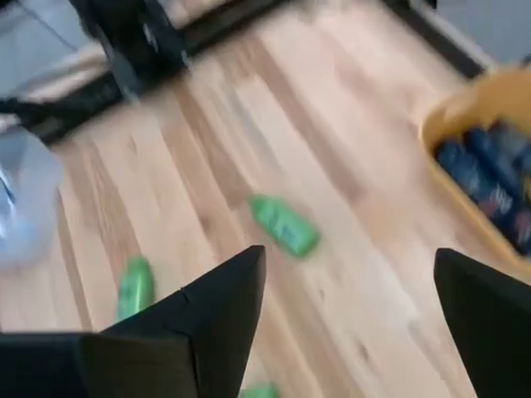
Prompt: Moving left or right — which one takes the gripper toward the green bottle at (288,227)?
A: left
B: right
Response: A: left

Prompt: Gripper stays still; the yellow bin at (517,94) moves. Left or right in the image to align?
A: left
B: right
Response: A: left

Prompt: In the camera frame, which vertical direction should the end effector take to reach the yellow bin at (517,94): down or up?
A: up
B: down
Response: A: up

